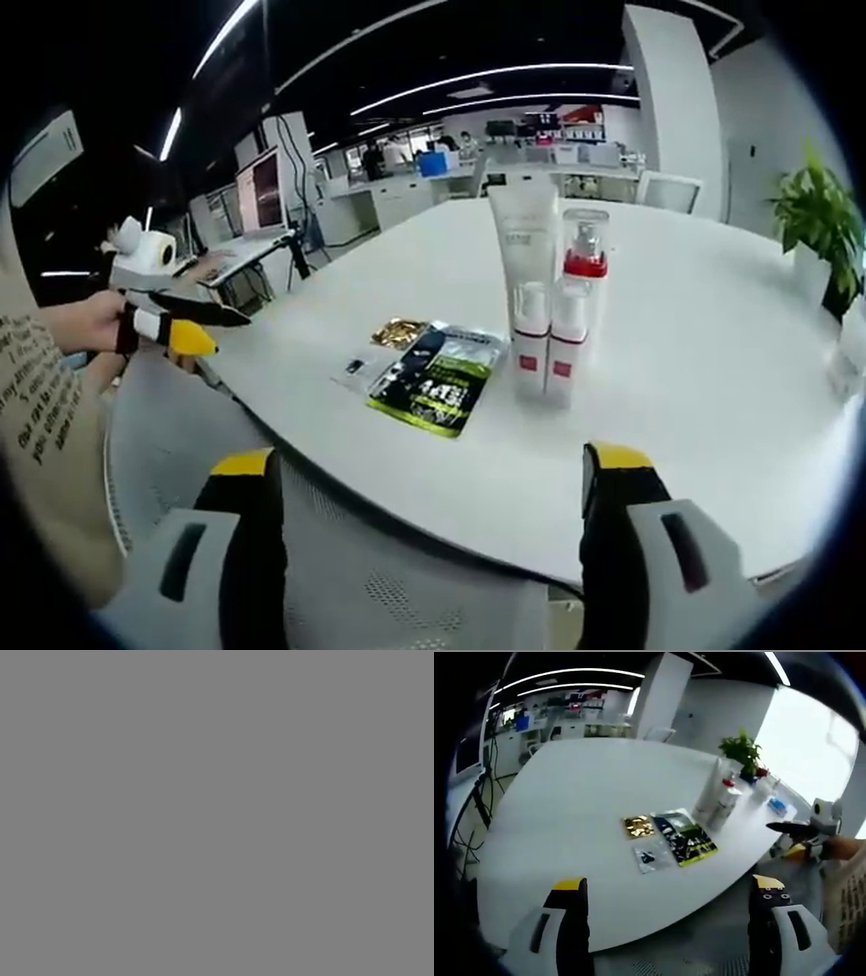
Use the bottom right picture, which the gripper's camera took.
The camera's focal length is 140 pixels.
Of the gold packet near 638,827 and the green plant near 741,752, the one with the larger depth is the green plant.
In the real scene, the green plant near 741,752 and the white table near 582,807 are separated by 104.9 cm, point to point.
Out of pixel 691,726 and the white table near 582,807, closest to the camera is the white table near 582,807.
The picture puts pixel 745,737 at a depth of 86.3 cm.
In the real scene, the gold packet near 638,827 and pixel 631,894 are separated by 15.7 cm, point to point.
The segment joining pixel 554,775 and pixel 555,751 has a length of 33.7 cm.
The distance from the camera to pixel 555,751 is 54.6 cm.
